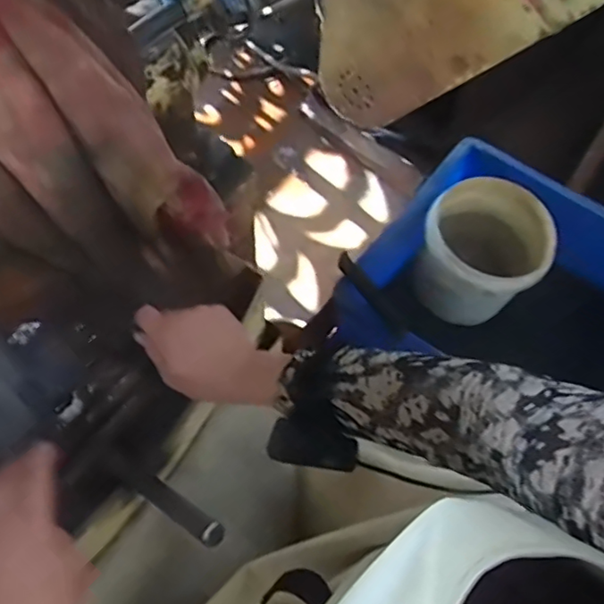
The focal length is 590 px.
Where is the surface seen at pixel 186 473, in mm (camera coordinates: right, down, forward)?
(-127, 189, 649)

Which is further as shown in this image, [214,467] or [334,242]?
[334,242]

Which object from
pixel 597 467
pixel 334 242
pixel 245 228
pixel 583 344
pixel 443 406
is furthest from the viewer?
pixel 334 242

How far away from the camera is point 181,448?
25.46 inches

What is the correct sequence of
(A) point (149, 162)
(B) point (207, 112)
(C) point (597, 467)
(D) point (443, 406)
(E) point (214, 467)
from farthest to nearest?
(B) point (207, 112), (E) point (214, 467), (A) point (149, 162), (D) point (443, 406), (C) point (597, 467)

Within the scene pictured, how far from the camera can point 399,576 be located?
30.2 centimetres

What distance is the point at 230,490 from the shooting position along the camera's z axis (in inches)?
26.07

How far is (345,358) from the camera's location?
0.490 m

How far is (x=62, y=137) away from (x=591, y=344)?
2.567 feet

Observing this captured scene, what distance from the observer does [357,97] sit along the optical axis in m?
1.656

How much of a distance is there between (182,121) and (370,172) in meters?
1.084

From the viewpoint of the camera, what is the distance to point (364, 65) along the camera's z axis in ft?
5.019

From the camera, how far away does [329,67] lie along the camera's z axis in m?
1.609

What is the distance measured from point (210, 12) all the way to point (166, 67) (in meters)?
0.211

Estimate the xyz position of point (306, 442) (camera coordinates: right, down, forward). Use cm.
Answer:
(0.3, 11.5, 48.3)

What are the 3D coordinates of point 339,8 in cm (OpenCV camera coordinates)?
(9.3, -71.9, 144.8)

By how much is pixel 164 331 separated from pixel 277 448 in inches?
5.88

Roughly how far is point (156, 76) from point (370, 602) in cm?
65.0

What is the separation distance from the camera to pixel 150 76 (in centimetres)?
73.4

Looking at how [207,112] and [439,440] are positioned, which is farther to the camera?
[207,112]

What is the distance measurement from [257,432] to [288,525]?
0.111 meters

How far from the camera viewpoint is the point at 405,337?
0.708 meters

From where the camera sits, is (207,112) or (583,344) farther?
(207,112)
